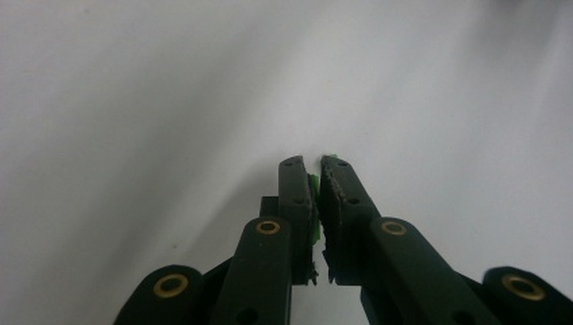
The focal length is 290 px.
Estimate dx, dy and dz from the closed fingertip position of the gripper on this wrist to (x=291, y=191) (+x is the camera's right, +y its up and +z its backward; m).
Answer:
(-0.008, -0.001, 0.030)

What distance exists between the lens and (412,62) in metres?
0.14

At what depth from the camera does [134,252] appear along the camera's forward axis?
10.4 cm

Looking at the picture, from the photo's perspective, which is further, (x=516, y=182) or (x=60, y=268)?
(x=516, y=182)

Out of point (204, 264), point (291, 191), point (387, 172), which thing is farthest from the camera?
point (387, 172)

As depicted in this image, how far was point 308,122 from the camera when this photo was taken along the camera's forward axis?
0.13 meters

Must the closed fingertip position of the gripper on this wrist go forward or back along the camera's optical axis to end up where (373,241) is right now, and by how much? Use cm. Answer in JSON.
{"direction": "back", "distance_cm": 4.5}

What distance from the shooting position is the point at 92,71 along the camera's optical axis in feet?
0.39

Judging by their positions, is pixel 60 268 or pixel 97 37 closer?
pixel 60 268

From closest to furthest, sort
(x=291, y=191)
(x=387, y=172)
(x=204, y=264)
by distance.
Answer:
(x=291, y=191), (x=204, y=264), (x=387, y=172)

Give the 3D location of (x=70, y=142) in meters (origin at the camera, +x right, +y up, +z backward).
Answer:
(-0.081, 0.007, -0.110)

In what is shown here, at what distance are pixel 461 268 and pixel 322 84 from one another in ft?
0.32

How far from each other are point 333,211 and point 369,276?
1.9 cm

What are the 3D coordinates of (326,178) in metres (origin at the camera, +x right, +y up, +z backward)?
(0.012, -0.005, -0.092)

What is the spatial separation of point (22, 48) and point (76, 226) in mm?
76

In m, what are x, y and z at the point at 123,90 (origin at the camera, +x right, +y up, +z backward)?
(-0.066, 0.029, -0.118)

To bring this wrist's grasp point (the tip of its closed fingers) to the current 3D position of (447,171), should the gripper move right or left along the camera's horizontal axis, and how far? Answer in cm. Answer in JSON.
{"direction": "right", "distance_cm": 6.3}

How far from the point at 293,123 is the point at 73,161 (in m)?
0.09

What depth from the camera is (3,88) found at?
111 millimetres

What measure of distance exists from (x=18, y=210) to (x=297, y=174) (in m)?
0.10

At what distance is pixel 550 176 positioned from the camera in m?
0.14

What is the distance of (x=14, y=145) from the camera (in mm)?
106

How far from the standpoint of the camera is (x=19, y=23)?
0.12 meters

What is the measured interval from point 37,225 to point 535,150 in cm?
21.5

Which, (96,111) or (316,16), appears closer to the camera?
(96,111)

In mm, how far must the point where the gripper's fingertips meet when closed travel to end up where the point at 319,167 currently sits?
7

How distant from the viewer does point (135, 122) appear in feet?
0.38
